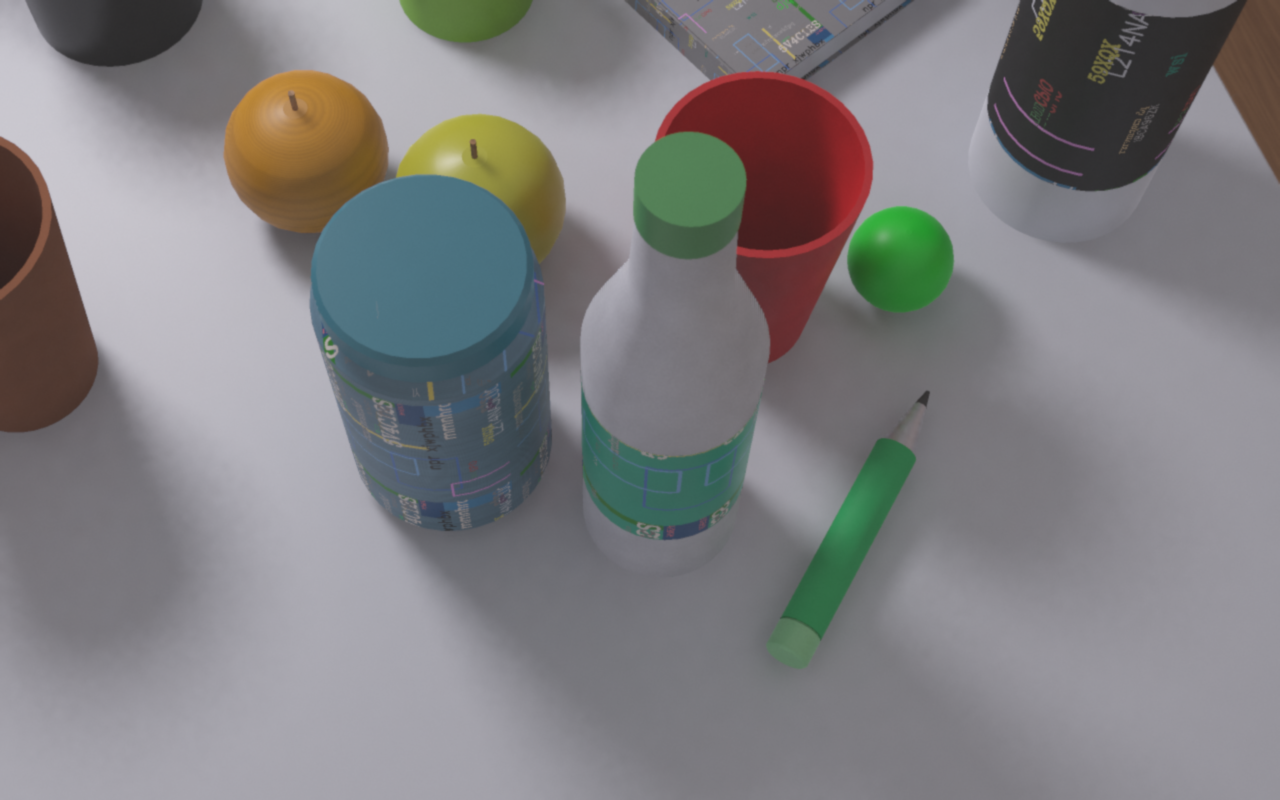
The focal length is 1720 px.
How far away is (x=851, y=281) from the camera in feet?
2.281

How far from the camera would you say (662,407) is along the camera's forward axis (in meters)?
0.524

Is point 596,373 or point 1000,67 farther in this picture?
point 1000,67

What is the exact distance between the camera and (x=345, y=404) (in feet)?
1.916

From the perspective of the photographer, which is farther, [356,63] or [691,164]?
[356,63]

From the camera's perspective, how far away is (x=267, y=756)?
621mm

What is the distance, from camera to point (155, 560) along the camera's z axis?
0.652 metres

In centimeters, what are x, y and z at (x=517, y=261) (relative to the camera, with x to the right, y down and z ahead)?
(-3.9, -4.4, 55.0)

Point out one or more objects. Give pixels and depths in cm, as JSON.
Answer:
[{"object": "jar", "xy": [436, 348], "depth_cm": 53.6}, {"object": "bottle", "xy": [672, 367], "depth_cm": 51.2}]

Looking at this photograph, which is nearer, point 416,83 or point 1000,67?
point 1000,67

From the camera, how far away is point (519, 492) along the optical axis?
0.649 metres

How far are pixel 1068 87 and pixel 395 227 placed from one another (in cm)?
25.9

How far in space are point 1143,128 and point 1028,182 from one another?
0.058 metres

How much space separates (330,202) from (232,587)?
0.508ft

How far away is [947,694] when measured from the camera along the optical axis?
63.7cm

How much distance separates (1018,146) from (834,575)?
189 mm

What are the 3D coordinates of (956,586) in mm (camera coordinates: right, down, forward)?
(121, 71, 656)

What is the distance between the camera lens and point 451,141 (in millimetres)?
663
